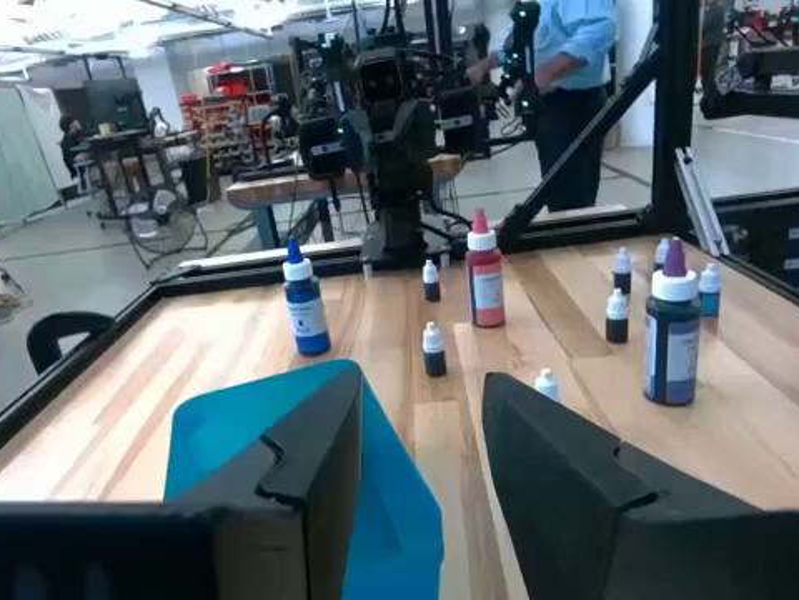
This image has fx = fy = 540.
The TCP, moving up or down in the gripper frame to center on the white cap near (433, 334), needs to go 0.131 metres down.
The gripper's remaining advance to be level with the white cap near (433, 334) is 0.345 metres.
